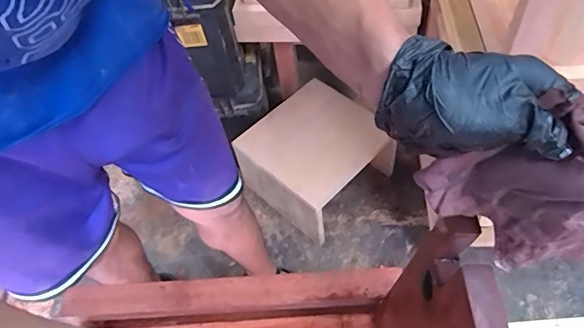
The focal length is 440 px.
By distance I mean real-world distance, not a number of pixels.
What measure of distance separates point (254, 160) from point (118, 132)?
55.3 centimetres

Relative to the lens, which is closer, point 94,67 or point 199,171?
point 94,67

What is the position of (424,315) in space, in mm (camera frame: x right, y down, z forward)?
(127, 145, 411)

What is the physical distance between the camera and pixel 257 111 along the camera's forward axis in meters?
1.121

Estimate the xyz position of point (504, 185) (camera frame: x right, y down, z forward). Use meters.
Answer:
(0.145, 0.015, 0.289)

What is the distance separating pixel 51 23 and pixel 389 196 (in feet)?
3.183

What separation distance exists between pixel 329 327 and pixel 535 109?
42.7cm

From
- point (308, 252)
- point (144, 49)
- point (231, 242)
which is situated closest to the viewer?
point (144, 49)

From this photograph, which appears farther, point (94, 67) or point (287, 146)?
point (287, 146)

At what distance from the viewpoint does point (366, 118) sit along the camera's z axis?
1.106m

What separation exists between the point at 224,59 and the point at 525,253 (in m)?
0.778

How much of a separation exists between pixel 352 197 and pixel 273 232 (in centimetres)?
23.3

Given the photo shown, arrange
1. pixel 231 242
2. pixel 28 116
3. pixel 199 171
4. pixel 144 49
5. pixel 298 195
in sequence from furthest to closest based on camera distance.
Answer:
pixel 298 195, pixel 231 242, pixel 199 171, pixel 144 49, pixel 28 116

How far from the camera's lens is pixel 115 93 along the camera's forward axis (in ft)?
1.653

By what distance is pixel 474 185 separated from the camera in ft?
0.995

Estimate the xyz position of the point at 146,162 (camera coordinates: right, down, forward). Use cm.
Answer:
(-19.4, -0.3, 60.7)

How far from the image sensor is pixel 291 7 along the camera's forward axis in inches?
11.72

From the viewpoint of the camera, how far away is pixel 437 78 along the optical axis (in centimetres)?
24.1

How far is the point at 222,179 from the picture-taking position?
0.643 metres

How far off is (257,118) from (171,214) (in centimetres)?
36.3

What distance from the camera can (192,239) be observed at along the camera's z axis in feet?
3.955

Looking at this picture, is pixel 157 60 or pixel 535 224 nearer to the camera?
pixel 535 224

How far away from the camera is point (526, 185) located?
0.915 feet
